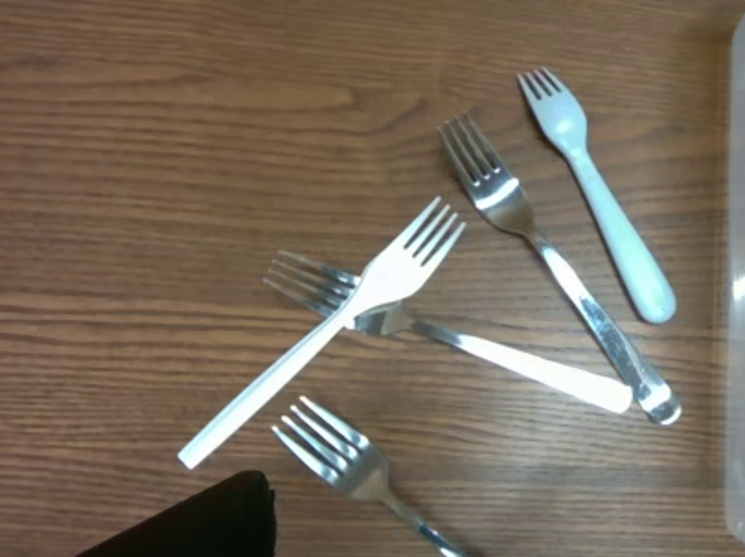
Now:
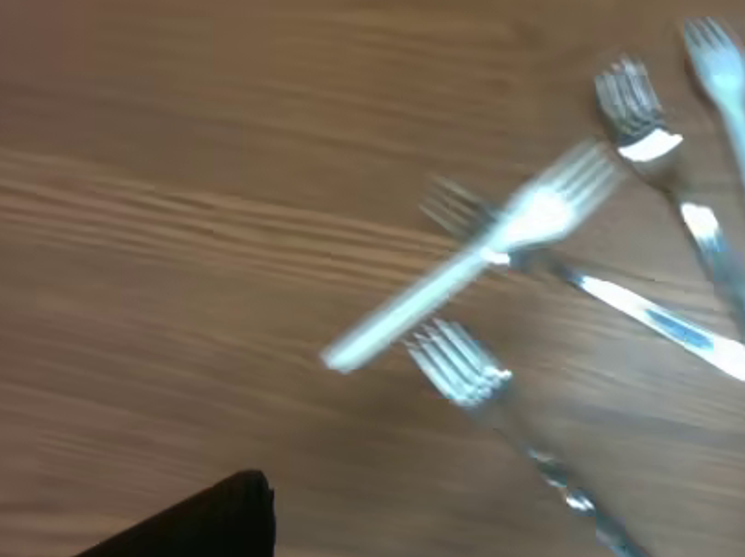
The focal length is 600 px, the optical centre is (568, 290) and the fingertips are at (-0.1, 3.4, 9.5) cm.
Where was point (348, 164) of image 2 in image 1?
[184, 246]
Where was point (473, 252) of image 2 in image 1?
[329, 322]
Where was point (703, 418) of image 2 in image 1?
[585, 457]
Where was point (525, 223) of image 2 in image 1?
[374, 284]
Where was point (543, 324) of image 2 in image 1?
[413, 385]
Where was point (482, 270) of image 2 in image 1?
[339, 339]
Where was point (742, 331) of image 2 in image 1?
[612, 365]
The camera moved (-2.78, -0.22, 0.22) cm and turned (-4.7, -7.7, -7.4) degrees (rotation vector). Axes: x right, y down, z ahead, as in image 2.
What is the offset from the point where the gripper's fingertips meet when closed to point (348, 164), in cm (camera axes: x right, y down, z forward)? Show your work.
Same point in image 1: (184, 246)
Lens distortion: small
With the camera's turn undone = (184, 246) rotated by (4.7, 7.7, 7.4) degrees = (296, 160)
Disparity in x = 296 − 348 = -52 px
Pixels from centre = 296 − 568 = -272 px
Depth = (focal length × move right − pixels from centre × move ahead) ÷ disparity = (600 × (-2.78) − (-272) × 0.22) ÷ (-52) = (-1668 − (-59.84)) ÷ (-52) = -1608.16 ÷ (-52) = 30.9 cm
Right of the camera = (x − centre x) × depth ÷ focal length = (348 − 568) × 30.9 ÷ 600 = -11.3 cm
Down from the camera = (y − centre y) × depth ÷ focal length = (164 − 290) × 30.9 ÷ 600 = -6.5 cm
Offset = (right, down, depth) − fingertips = (-11.3, -6.5, 30.9) − (-0.1, 3.4, 9.5) = (-11.2, -9.9, 21.4) cm
Between the fingers? no
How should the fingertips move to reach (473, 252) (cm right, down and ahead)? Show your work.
Same point in image 1: (329, 322)
Lens distortion: small
With the camera's turn undone = (329, 322) rotated by (4.7, 7.7, 7.4) degrees = (419, 248)
Disparity in x = 419 − 473 = -54 px
Pixels from centre = 419 − 568 = -149 px
Depth = (focal length × move right − pixels from centre × move ahead) ÷ disparity = (600 × (-2.78) − (-149) × 0.22) ÷ (-54) = (-1668 − (-32.78)) ÷ (-54) = -1635.22 ÷ (-54) = 30.3 cm
Right of the camera = (x − centre x) × depth ÷ focal length = (473 − 568) × 30.3 ÷ 600 = -4.8 cm
Down from the camera = (y − centre y) × depth ÷ focal length = (252 − 290) × 30.3 ÷ 600 = -1.9 cm
Offset = (right, down, depth) − fingertips = (-4.8, -1.9, 30.3) − (-0.1, 3.4, 9.5) = (-4.7, -5.3, 20.8) cm
Between the fingers? no
